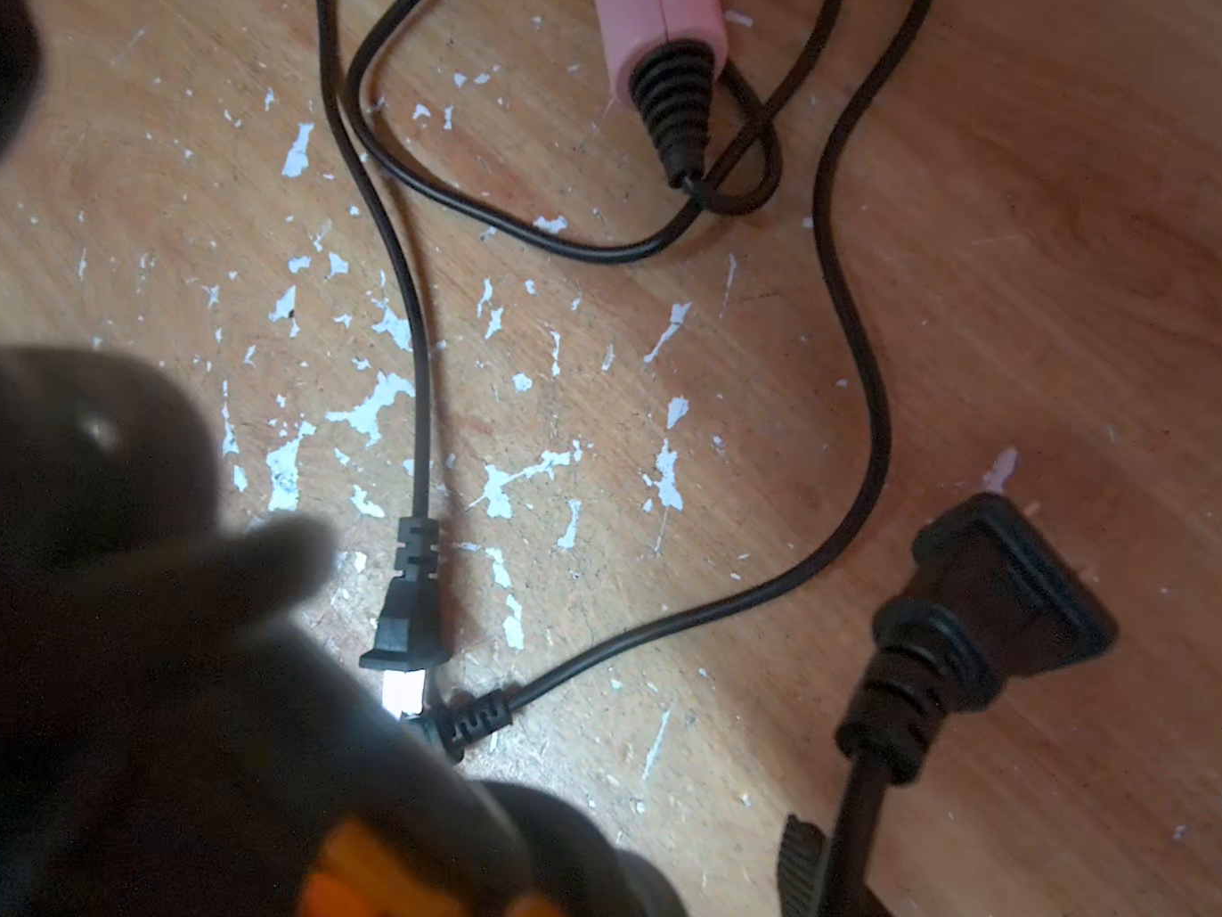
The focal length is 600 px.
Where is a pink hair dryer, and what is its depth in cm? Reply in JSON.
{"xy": [665, 36], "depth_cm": 15.9}
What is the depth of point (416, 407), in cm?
19.5
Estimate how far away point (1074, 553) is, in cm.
16.4
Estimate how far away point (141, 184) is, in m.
0.231
